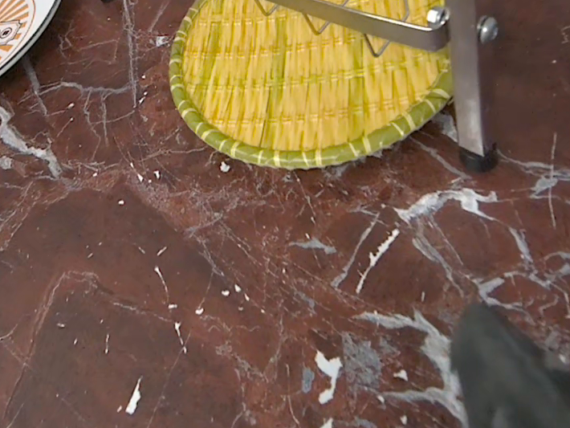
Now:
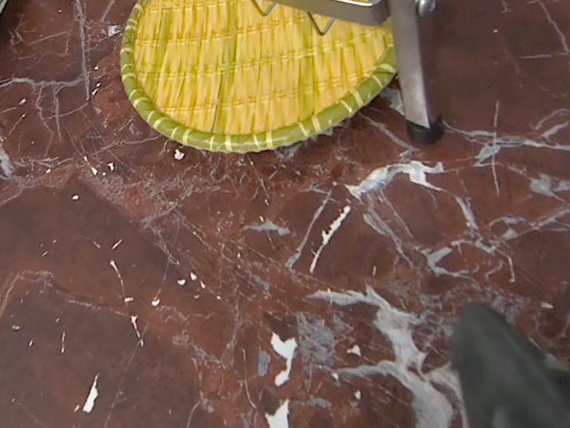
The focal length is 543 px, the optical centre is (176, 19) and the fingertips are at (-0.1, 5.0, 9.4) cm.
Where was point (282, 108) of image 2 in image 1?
[331, 127]
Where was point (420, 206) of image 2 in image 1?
[471, 235]
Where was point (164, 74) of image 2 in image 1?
[212, 86]
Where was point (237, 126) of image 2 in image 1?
[285, 142]
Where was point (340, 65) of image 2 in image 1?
[392, 87]
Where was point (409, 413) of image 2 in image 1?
out of view
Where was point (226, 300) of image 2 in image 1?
[270, 314]
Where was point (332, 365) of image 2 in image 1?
[378, 388]
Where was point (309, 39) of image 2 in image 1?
[359, 60]
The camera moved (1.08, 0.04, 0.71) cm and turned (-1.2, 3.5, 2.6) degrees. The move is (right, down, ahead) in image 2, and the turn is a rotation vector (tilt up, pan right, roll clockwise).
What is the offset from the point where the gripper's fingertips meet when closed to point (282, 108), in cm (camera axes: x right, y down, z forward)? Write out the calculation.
Same point in image 1: (331, 127)
Lens distortion: small
With the camera's turn undone = (331, 127) rotated by (1.2, -3.5, -2.6) degrees = (300, 107)
Disparity in x = 300 - 282 = 18 px
Pixels from centre = 300 - 176 = 124 px
Depth = (focal length · move right - pixels from centre · move ahead) / disparity = (543 · 1.08 - 124 · 0.71) / 18 = (586.44 - 88.04) / 18 = 498.4 / 18 = 27.7 cm
Right of the camera ≈ 5.4 cm
Down from the camera ≈ 4.3 cm
Offset = (right, down, depth) - fingertips = (5.4, 4.3, 27.7) - (-0.1, 5.0, 9.4) = (5.5, -0.7, 18.3) cm
Between the fingers? no
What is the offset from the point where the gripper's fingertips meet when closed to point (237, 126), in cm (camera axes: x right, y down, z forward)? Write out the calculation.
Same point in image 1: (285, 142)
Lens distortion: small
With the camera's turn undone = (285, 142) rotated by (1.2, -3.5, -2.6) degrees = (256, 125)
Disparity in x = 256 - 237 = 19 px
Pixels from centre = 256 - 176 = 80 px
Depth = (focal length · move right - pixels from centre · move ahead) / disparity = (543 · 1.08 - 80 · 0.71) / 19 = (586.44 - 56.8) / 19 = 529.64 / 19 = 27.9 cm
Right of the camera ≈ 3.1 cm
Down from the camera ≈ 5.1 cm
Offset = (right, down, depth) - fingertips = (3.1, 5.1, 27.9) - (-0.1, 5.0, 9.4) = (3.2, 0.1, 18.5) cm
Between the fingers? no
